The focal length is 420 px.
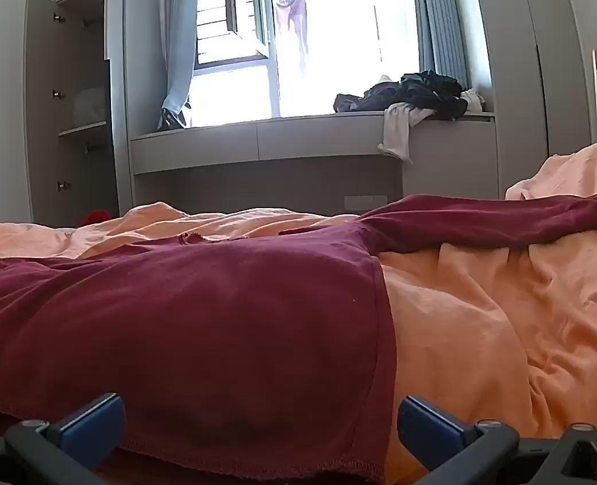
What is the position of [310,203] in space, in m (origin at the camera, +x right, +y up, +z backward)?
(0.075, 0.240, -2.592)

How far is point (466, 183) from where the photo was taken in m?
1.905

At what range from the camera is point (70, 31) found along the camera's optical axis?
227.0 centimetres

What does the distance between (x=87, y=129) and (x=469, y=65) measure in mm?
2238

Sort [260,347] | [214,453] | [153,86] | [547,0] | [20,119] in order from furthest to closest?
[153,86] > [20,119] > [547,0] > [260,347] > [214,453]

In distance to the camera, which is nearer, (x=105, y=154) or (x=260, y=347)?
(x=260, y=347)

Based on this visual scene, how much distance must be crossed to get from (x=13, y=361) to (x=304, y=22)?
294.1cm

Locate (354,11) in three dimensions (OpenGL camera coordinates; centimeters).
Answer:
(41.2, 162.4, -265.5)

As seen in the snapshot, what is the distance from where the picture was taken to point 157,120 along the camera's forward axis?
242.6cm

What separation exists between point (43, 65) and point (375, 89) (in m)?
1.900

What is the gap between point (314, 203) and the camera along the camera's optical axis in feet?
8.504

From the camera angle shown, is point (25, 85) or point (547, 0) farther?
point (25, 85)

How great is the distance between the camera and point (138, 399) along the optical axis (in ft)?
0.722

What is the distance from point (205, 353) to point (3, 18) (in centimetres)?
253.7

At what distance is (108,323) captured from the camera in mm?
251

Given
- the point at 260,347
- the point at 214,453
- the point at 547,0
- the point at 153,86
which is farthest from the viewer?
the point at 153,86

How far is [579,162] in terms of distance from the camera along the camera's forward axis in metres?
0.688

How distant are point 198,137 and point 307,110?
0.938m

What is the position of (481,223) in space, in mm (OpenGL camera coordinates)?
(217, 28, -473)

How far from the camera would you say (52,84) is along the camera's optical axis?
7.097ft

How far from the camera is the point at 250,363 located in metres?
0.239

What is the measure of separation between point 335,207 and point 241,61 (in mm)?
1154

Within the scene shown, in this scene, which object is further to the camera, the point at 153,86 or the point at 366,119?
the point at 153,86
